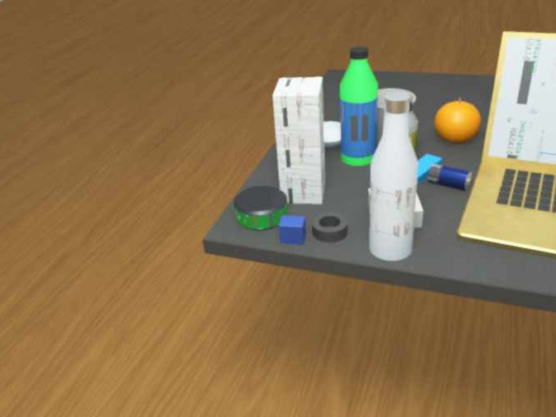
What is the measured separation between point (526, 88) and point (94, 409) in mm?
1185

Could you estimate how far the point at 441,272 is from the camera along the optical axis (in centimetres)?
78.7

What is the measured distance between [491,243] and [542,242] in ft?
0.21

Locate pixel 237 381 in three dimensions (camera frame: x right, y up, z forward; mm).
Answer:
(-104, -435, 1456)

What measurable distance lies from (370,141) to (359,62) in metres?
0.14

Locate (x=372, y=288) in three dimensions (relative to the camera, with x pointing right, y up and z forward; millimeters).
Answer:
(278, -235, 1716)

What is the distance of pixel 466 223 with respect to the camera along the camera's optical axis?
0.86 meters

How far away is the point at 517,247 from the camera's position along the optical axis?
810mm

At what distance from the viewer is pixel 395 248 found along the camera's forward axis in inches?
31.62

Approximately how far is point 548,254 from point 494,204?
0.12 metres

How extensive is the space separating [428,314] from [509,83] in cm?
81.8

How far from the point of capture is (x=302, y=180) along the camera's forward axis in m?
0.93

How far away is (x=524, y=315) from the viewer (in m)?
1.59

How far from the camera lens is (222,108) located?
2.92 meters

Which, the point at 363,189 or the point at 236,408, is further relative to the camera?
the point at 236,408

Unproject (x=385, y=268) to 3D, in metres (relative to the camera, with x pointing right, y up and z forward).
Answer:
(0.147, -0.082, 0.804)

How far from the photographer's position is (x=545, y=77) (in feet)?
3.08

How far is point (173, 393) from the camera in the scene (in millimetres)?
1434

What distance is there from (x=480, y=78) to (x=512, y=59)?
40.8 centimetres
